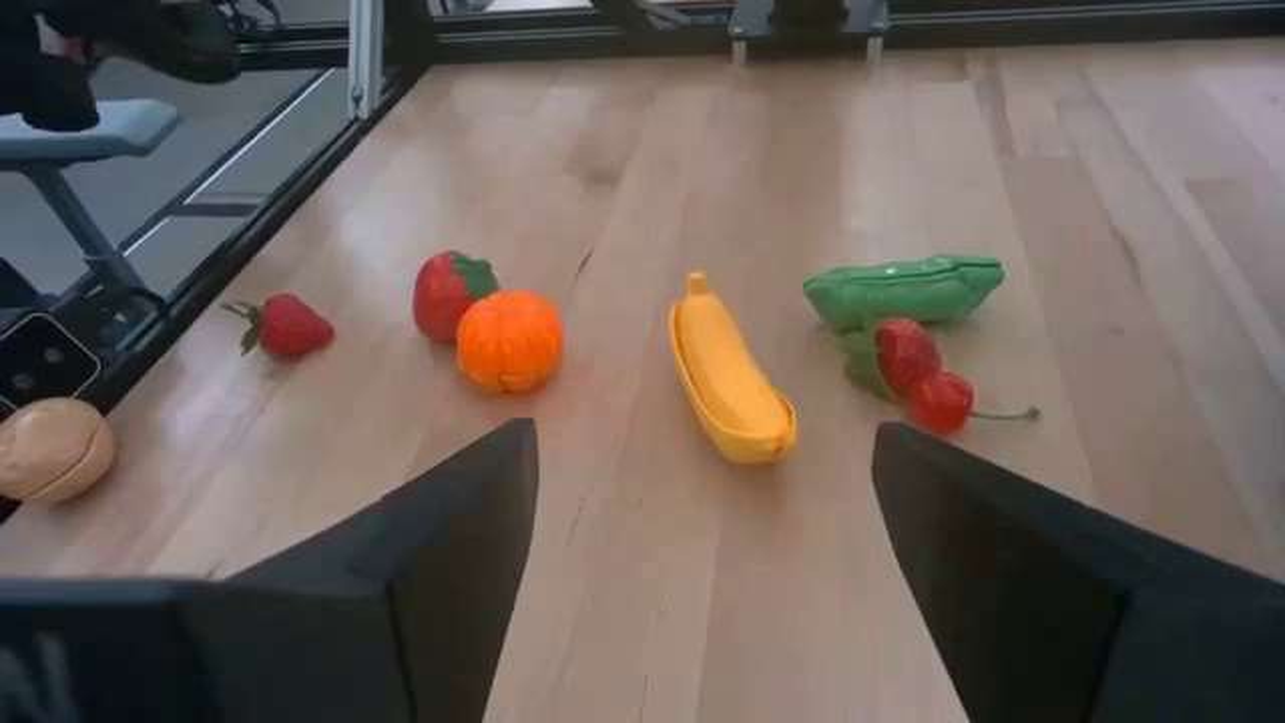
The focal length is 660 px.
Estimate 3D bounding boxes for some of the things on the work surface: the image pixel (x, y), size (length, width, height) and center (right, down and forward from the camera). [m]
1. yellow banana: [733, 402]; [0.090, 0.032, 0.039]; [0.035, 0.013, 0.285] m
2. red cherry: [908, 354]; [0.027, 0.025, 0.027]; [0.115, 0.002, 0.291] m
3. green pea pod: [860, 348]; [0.032, 0.017, 0.020]; [0.101, 0.002, 0.298] m
4. orange pumpkin: [504, 340]; [0.048, 0.037, 0.039]; [-0.062, -0.004, 0.316] m

